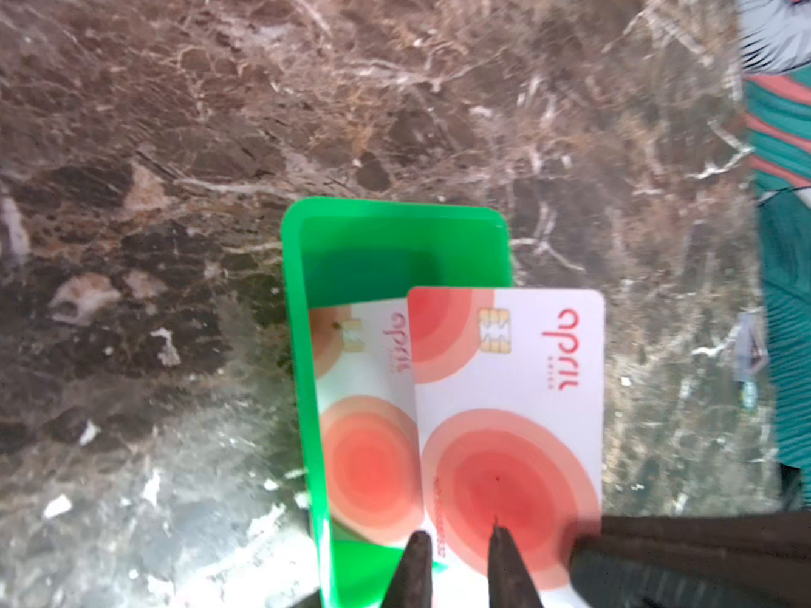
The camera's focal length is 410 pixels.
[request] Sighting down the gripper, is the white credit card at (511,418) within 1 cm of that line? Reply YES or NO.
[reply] NO
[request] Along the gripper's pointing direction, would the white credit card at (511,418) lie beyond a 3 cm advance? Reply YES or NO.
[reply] NO
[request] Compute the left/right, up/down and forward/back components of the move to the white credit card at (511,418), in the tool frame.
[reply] right by 1.3 cm; up by 2.2 cm; forward by 1.7 cm
